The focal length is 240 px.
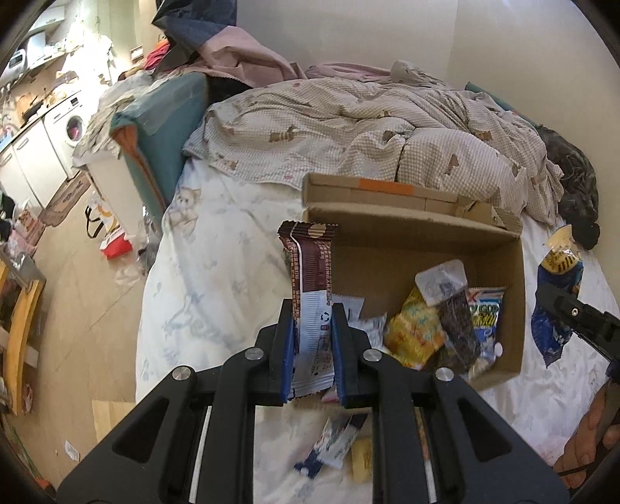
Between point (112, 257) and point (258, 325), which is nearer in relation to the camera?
point (258, 325)

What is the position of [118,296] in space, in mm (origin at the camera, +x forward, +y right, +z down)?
(754, -817, 201)

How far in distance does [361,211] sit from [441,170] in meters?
0.317

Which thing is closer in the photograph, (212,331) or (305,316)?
(305,316)

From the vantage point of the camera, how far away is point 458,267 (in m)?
0.260

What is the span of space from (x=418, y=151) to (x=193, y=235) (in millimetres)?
460

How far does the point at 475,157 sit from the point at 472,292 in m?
0.299

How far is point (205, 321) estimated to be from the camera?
11.31 inches

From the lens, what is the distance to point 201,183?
46.3 centimetres

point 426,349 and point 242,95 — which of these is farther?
point 242,95

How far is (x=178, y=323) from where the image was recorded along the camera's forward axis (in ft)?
0.928

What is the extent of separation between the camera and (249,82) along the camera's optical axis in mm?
711

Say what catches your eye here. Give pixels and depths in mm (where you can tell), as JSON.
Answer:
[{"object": "brown bar", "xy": [310, 268], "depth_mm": 109}, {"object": "bed", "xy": [217, 279], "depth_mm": 334}, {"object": "cardboard box", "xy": [519, 295]}]

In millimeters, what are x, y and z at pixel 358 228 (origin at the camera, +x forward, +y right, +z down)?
(250, 50, -21)

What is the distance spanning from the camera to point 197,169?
1.601ft

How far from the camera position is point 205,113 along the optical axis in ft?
1.918

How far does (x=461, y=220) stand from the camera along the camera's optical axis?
0.223m

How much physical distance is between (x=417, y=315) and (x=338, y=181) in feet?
0.781
